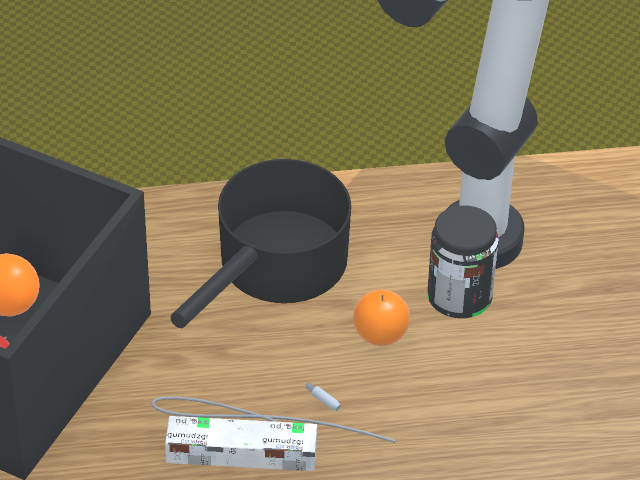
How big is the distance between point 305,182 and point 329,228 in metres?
0.071

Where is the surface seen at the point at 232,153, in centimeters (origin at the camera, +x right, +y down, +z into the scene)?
(-16.7, -16.5, 427.5)

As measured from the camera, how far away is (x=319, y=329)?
111.81 inches

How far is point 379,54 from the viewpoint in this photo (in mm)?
4478

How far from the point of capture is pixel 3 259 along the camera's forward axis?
2.804 metres

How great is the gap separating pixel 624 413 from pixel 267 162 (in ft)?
1.852

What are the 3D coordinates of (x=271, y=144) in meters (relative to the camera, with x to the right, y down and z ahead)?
(-0.093, -0.183, 4.294)

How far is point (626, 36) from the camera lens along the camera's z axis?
452.7cm

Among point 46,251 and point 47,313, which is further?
point 46,251

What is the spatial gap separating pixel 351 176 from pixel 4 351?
0.683m

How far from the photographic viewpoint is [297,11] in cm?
456.6

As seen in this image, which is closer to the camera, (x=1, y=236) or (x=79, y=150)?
(x=1, y=236)

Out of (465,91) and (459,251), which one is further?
(465,91)

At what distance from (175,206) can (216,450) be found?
443 millimetres

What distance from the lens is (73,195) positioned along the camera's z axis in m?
2.746

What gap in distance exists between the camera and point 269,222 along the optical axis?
2.964 meters

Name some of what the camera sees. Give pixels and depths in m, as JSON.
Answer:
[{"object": "pot", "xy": [278, 235], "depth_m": 2.948}, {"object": "plug", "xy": [323, 397], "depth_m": 2.747}]

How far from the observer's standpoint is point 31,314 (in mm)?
2847
